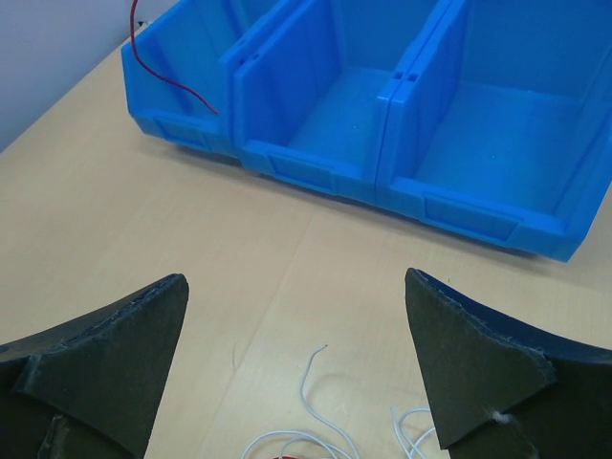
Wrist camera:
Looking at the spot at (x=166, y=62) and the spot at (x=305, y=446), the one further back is the spot at (x=166, y=62).
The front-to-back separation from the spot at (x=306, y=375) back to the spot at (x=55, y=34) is 34.2 cm.
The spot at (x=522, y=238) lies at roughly 27.9 cm from the camera.
